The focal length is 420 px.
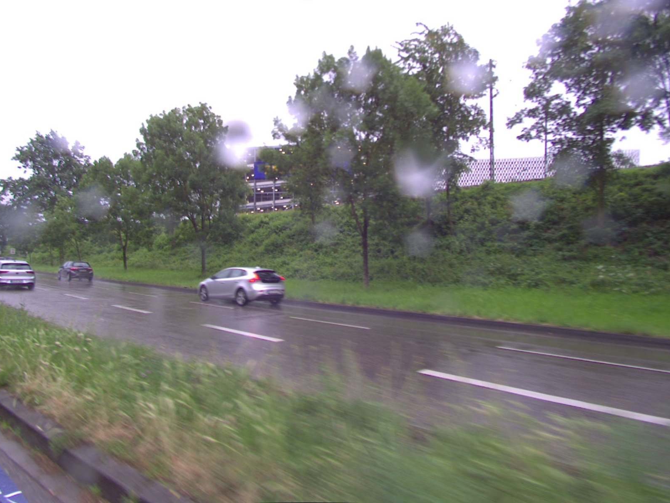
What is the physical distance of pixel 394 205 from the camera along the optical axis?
61.0ft

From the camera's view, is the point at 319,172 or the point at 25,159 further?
the point at 25,159

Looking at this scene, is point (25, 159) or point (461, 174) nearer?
point (461, 174)

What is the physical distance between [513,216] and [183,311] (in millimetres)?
17879

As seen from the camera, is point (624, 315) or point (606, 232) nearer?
point (624, 315)

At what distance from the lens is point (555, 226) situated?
21.8m

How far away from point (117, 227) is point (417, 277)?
3063cm

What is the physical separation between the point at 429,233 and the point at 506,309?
1446 cm

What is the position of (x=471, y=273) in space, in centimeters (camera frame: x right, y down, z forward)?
(607, 95, 1909)

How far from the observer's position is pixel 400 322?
13.4 m

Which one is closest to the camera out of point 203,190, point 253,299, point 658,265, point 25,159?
point 253,299

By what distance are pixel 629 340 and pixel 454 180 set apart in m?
17.0

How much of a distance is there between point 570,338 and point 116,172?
38.3m

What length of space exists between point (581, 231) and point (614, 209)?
82.8 inches

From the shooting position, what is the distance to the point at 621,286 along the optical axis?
15.1 meters

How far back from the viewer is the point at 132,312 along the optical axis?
13.1 meters

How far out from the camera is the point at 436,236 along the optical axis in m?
25.3

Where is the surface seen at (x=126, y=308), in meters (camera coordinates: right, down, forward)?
(-7.16, 1.90, 13.95)

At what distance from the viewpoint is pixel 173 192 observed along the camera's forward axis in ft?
87.0

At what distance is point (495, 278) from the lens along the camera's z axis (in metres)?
18.6

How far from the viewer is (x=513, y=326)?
1097cm

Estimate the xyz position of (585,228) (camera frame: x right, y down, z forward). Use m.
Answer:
(11.56, -1.04, 20.09)

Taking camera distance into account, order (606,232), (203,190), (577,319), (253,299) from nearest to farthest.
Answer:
(577,319)
(253,299)
(606,232)
(203,190)
